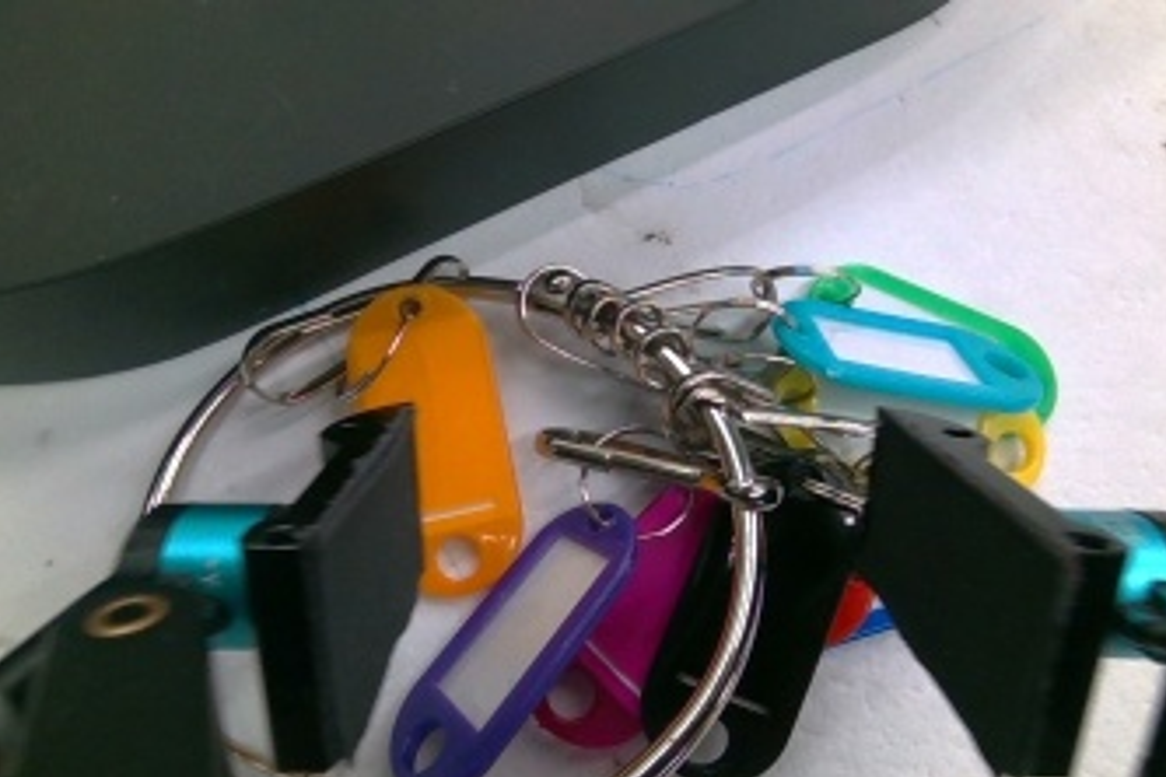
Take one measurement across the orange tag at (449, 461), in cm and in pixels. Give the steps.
Physical span: about 4.9 cm
Edge pixels: (398, 292), (487, 587)
Span in the image = sqrt((487 - 398)^2 + (587 - 292)^2) = 308 px
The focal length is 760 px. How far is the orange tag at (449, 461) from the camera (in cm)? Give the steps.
Distance from the camera = focal length * physical span / span in the image = 760 * 4.9 / 308 = 12.1 cm
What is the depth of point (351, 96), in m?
0.14
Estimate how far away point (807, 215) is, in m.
0.14
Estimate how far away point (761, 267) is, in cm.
14.0
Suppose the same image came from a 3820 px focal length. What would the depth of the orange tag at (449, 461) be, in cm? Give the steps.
Distance from the camera = focal length * physical span / span in the image = 3820 * 4.9 / 308 = 60.8 cm
